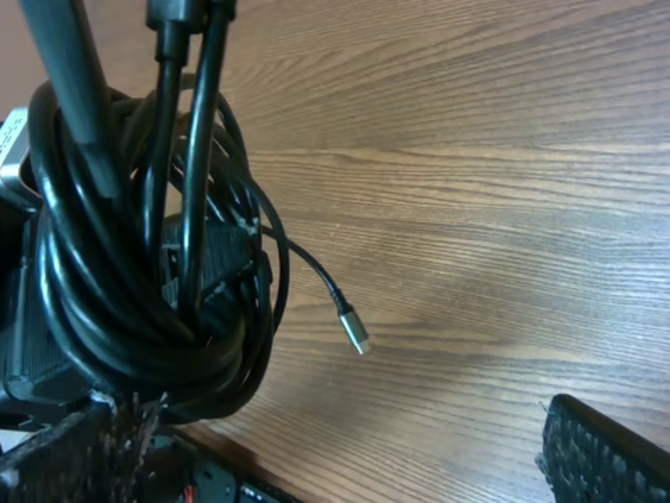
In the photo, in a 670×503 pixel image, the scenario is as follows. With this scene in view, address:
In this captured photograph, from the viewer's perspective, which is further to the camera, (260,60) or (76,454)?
(260,60)

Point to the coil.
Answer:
(143,280)

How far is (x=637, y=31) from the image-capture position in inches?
13.45

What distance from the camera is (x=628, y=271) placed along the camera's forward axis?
32.2cm

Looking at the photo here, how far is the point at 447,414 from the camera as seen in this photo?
0.39 meters

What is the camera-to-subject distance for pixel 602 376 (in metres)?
0.32

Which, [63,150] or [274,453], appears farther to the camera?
[274,453]

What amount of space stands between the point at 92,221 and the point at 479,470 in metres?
0.36

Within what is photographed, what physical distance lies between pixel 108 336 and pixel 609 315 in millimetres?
336

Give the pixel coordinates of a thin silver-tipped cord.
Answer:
(353, 333)

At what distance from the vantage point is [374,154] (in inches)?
18.53

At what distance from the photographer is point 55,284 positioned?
10.8cm

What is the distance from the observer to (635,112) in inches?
13.15

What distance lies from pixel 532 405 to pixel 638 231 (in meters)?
0.15

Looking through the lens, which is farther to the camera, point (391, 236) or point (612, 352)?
point (391, 236)

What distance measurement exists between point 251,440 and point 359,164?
1.080ft

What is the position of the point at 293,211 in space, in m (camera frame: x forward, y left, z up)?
(0.524, 0.047, 0.046)

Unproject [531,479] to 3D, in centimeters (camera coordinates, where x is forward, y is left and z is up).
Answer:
(34.0, -15.0, -17.4)

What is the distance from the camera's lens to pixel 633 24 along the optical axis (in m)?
0.34
